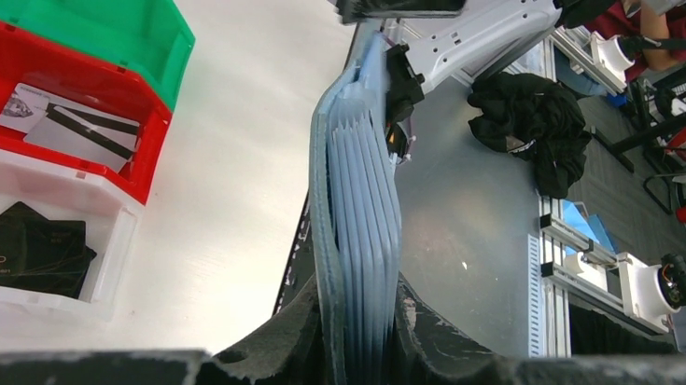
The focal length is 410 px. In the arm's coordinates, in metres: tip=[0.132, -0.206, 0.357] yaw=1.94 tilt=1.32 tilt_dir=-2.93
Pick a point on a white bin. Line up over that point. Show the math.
White bin: pixel (7, 177)
Going straight down, the gripper lands at: (196, 352)
Gap right in the image ≈ -0.188 m
Gap up in the image ≈ 0.138 m
Image right, in the arm's axes = (cos(yaw), sin(yaw)) = (cos(1.94), sin(1.94)) = (-0.361, 0.933)
Image up, in the arm's axes = (-sin(yaw), cos(yaw)) = (-0.933, -0.361)
Move = gap right · image right + gap up · image up = -0.188 · (-0.361, 0.933) + 0.138 · (-0.933, -0.361) = (-0.061, -0.225) m
Goal = tip + move = (0.132, -0.206) + (-0.061, -0.225) = (0.071, -0.431) m
Distance to move = √((-0.061)² + (-0.225)²) = 0.233 m
Lined up before moving (within 0.02 m)? 0.233 ≥ 0.02, so no
